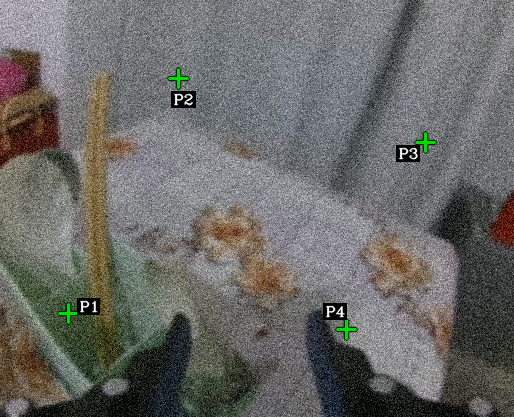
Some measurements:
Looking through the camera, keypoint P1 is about 0.171 metres away.
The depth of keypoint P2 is 1.098 metres.
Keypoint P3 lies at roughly 0.804 metres from the camera.
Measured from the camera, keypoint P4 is 0.324 metres away.
